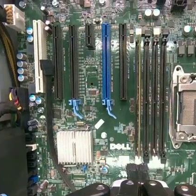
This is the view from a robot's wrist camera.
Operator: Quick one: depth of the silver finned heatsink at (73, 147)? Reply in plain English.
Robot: Estimated at 234 mm.
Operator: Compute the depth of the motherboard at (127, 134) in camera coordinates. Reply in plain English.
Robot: Somewhere near 236 mm.
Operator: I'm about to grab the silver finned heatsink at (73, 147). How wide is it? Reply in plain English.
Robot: Around 46 mm across.
